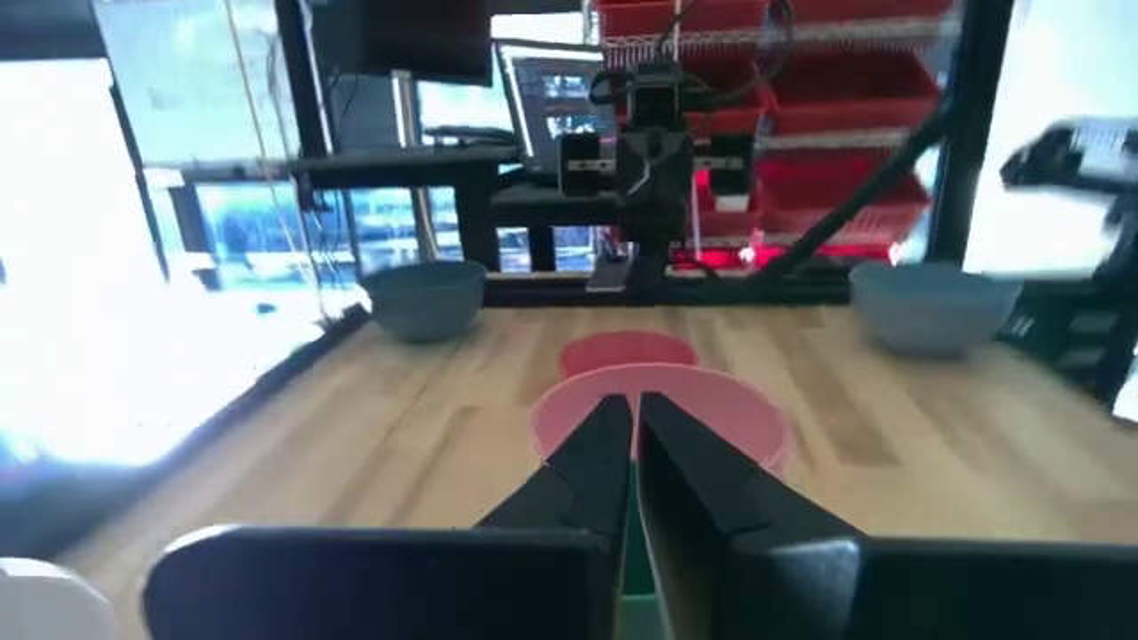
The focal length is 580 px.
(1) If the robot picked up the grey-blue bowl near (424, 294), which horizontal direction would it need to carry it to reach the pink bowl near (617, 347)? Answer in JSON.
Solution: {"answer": "right"}
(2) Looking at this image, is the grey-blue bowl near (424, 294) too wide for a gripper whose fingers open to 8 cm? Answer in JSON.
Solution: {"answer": true}
